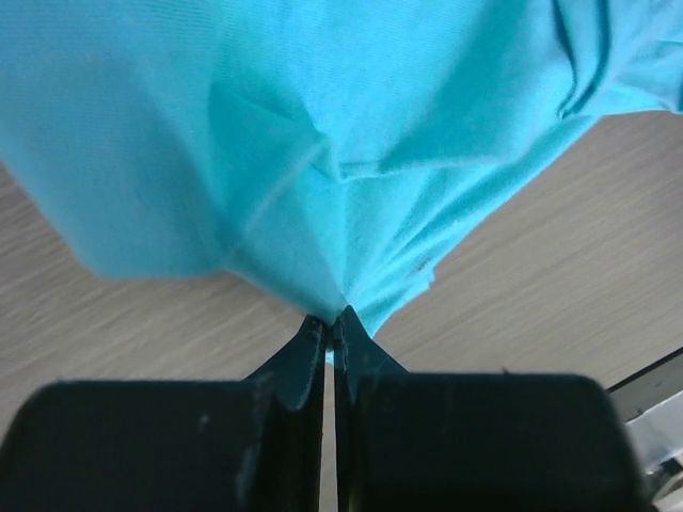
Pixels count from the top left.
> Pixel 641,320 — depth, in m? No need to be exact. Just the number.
0.31
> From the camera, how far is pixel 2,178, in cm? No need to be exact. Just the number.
10
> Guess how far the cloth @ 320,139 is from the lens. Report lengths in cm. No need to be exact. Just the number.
13
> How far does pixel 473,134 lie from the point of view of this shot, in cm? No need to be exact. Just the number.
14
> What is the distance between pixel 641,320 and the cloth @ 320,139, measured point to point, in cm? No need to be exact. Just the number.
31
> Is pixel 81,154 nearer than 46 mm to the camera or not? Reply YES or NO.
NO
